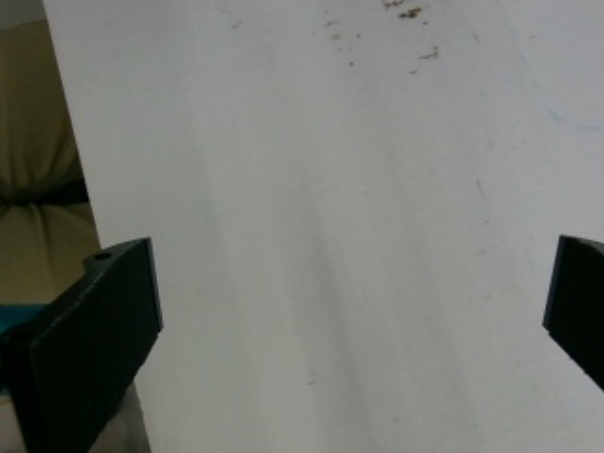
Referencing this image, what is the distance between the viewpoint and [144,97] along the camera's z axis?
266 millimetres

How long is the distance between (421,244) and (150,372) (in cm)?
17.6

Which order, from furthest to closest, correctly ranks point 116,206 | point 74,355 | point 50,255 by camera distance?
point 50,255 > point 116,206 > point 74,355

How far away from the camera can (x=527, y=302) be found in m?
0.241

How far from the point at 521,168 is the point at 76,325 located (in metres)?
0.262

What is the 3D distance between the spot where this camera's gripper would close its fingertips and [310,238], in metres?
0.137

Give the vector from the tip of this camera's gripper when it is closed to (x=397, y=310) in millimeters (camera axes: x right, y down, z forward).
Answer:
(46, 41, 129)

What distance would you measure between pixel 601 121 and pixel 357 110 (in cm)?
15.7

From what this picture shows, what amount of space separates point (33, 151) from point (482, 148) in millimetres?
432

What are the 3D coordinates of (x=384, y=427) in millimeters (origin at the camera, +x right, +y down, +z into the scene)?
(46, 114, 230)

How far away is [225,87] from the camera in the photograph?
266mm

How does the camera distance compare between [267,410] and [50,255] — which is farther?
[50,255]

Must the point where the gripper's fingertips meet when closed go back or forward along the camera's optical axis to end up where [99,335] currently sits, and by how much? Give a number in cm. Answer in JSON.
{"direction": "back", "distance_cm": 3.8}

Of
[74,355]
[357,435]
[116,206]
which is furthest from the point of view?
[116,206]

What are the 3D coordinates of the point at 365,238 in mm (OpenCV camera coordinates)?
(38, 7, 248)

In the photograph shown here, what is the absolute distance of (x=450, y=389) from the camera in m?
0.233

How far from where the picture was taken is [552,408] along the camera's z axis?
0.231 meters

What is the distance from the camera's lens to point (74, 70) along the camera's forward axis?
271 millimetres

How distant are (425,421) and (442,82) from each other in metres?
0.209

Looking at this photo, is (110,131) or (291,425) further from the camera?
(110,131)

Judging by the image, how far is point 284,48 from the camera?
0.888 feet

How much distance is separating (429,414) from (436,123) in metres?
0.176

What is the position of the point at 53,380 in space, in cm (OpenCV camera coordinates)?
(-3.7, 2.3, 6.1)

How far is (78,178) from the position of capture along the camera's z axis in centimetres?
48.4

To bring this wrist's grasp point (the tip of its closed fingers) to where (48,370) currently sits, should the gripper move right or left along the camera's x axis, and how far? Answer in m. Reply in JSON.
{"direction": "left", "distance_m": 0.047}

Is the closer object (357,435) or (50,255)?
(357,435)

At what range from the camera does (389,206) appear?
0.826 feet
